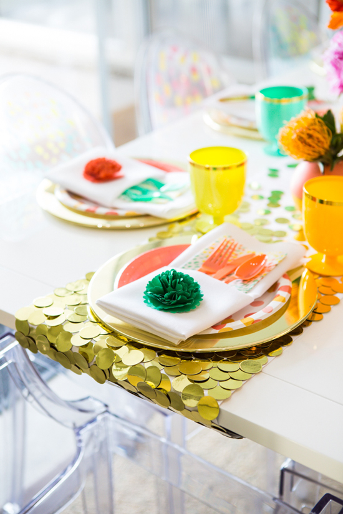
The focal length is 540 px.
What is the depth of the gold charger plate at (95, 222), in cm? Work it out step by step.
Edge pixels: (38, 185), (194, 214)
True span ≈ 29.8 cm
Apparent span = √((194 - 38)² + (214 - 185)²) = 159 px
Distance = focal length × true span / apparent span = 540 × 29.8 / 159 = 101.2 cm
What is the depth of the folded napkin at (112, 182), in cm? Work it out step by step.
Edge pixels: (53, 168), (195, 210)
True span ≈ 29.8 cm
Apparent span = √((195 - 53)² + (210 - 168)²) = 148 px
Distance = focal length × true span / apparent span = 540 × 29.8 / 148 = 108.7 cm
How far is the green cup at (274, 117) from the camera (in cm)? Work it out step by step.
Edge pixels: (280, 85), (280, 156)
True span ≈ 16.4 cm
Apparent span = 156 - 85 = 71 px
Distance = focal length × true span / apparent span = 540 × 16.4 / 71 = 124.7 cm
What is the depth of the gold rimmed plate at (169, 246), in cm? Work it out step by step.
Edge pixels: (91, 309), (304, 249)
True span ≈ 28.9 cm
Apparent span = √((304 - 91)² + (309 - 249)²) = 221 px
Distance = focal length × true span / apparent span = 540 × 28.9 / 221 = 70.6 cm
